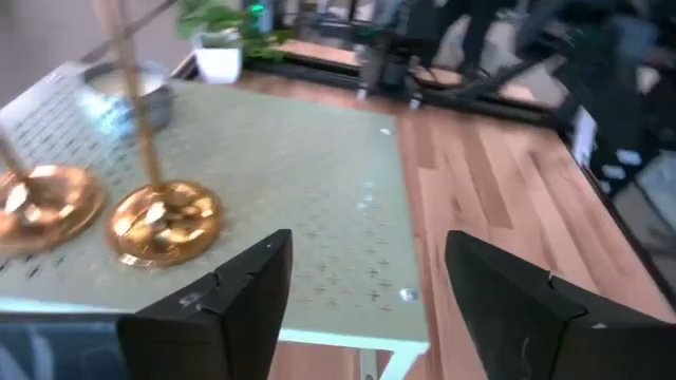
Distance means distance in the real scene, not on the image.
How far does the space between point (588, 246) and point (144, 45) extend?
2.90 m

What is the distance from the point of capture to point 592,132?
0.65 meters

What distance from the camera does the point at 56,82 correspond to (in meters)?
0.30

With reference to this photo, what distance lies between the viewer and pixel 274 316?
0.09 m

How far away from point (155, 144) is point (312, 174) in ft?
0.41

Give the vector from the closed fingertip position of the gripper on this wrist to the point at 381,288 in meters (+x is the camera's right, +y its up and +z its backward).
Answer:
(0.015, -0.039, -0.099)

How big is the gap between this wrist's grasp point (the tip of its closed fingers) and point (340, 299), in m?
0.10

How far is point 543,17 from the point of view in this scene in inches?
8.97

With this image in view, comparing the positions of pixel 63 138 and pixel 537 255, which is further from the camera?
pixel 537 255

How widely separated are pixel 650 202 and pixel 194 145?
8.939 feet

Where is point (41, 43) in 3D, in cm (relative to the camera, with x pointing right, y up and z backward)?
(-193.1, 96.7, -219.4)

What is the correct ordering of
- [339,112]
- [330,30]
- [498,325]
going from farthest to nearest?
[330,30] → [339,112] → [498,325]

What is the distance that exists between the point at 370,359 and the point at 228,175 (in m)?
0.22

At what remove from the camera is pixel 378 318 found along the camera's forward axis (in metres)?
0.20

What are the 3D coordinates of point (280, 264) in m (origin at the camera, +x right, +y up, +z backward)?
(-0.016, -0.019, -0.089)

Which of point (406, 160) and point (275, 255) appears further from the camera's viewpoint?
point (406, 160)

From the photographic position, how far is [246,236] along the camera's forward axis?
21.8 centimetres

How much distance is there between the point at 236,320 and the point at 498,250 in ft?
0.22

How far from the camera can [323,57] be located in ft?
2.46

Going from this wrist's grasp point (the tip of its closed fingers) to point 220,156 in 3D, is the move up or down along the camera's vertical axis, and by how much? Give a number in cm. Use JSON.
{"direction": "up", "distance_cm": 4.8}

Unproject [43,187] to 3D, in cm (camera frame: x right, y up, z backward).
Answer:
(-17.0, 0.3, -19.5)

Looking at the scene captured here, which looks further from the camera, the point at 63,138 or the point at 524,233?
the point at 524,233

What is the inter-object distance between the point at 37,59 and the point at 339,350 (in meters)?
2.71

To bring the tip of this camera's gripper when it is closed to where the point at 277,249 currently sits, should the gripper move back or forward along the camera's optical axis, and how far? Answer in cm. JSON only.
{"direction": "back", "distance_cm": 2.1}

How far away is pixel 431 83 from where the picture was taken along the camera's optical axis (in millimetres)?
729

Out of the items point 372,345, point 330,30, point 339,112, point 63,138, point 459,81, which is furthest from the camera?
point 330,30

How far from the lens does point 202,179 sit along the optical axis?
24.6cm
